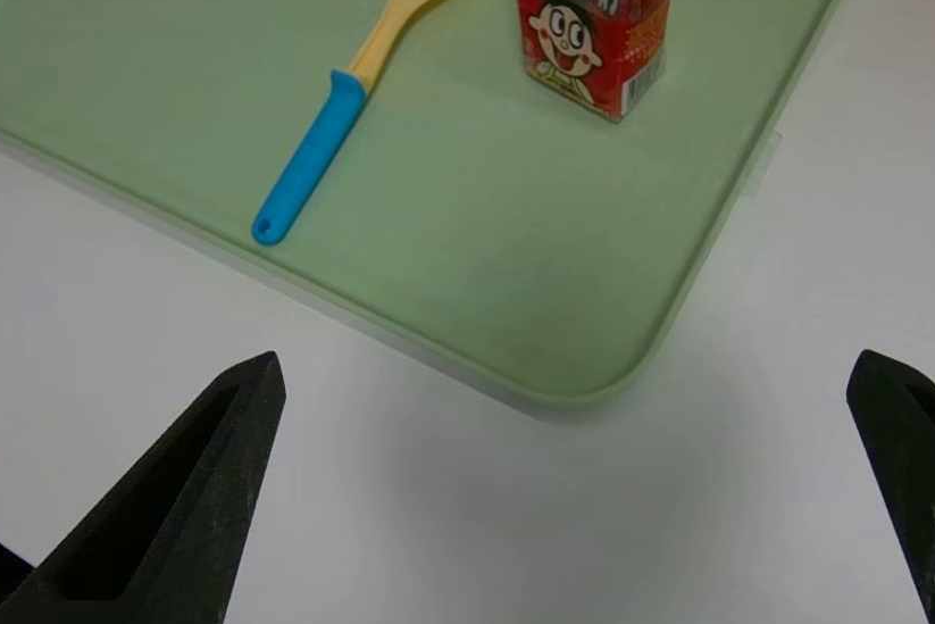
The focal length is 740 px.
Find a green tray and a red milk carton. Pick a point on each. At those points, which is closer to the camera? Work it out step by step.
Green tray: pixel (507, 227), depth ≈ 28.7 cm
Red milk carton: pixel (592, 31), depth ≈ 25.4 cm
Depths: 25.4 < 28.7
Answer: red milk carton
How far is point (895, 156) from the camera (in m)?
0.273
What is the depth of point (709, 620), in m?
0.240
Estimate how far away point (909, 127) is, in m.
0.275
